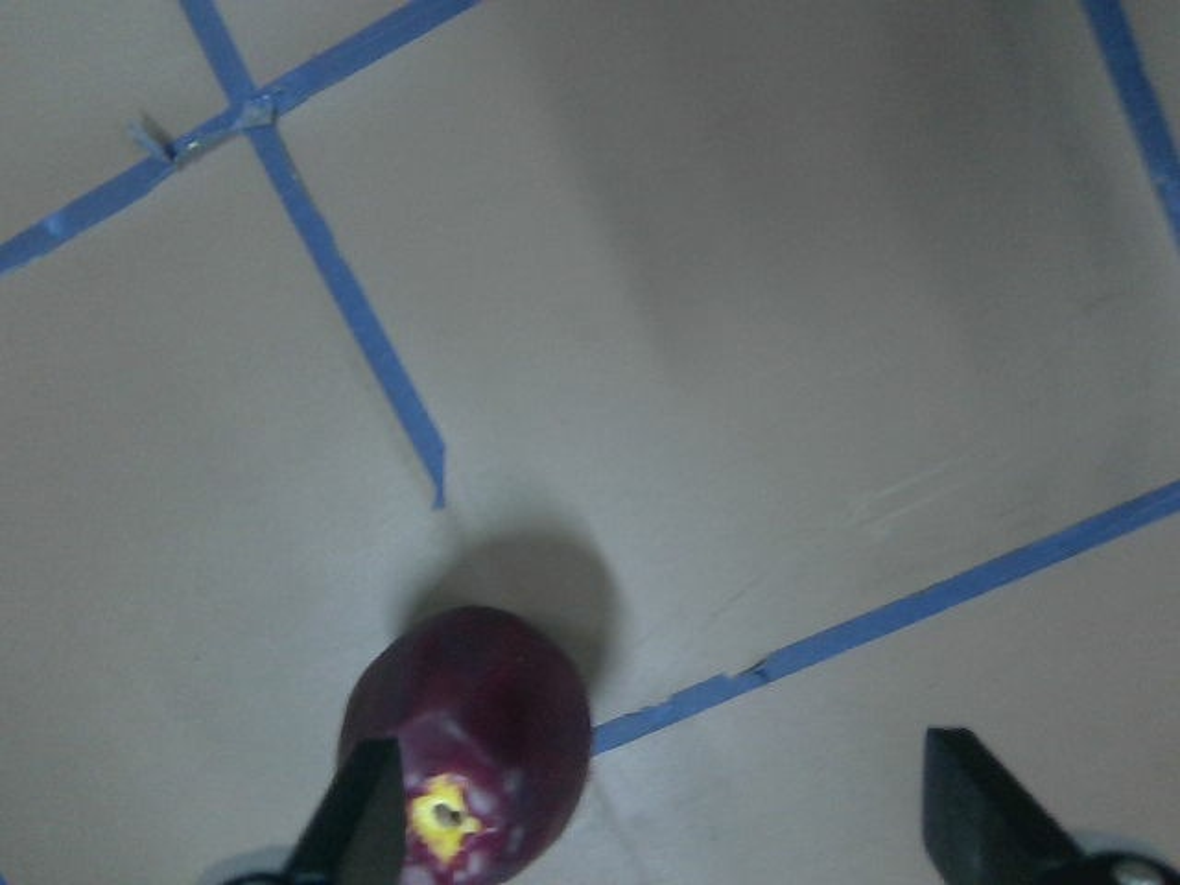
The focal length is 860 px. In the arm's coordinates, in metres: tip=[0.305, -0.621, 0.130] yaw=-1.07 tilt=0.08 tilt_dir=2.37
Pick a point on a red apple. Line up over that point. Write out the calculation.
Red apple: at (482, 701)
Going straight down, the gripper lands at: (660, 562)
Gap right in the image: about -0.048 m
Gap up in the image: about -0.021 m
Image right, in the arm's axes = (cos(yaw), sin(yaw)) = (cos(-1.07), sin(-1.07)) = (0.480, -0.877)
Image up, in the arm's axes = (-sin(yaw), cos(yaw)) = (0.877, 0.480)
Move = gap right * image right + gap up * image up = -0.048 * (0.480, -0.877) + (-0.021) * (0.877, 0.480) = (-0.041, 0.032) m
New position = tip + move = (0.305, -0.621) + (-0.041, 0.032) = (0.264, -0.589) m
Length of the move = sqrt((-0.041)^2 + 0.032^2) = 0.052 m
Lined up already (within 0.02 m)? 0.052 >= 0.02, so no
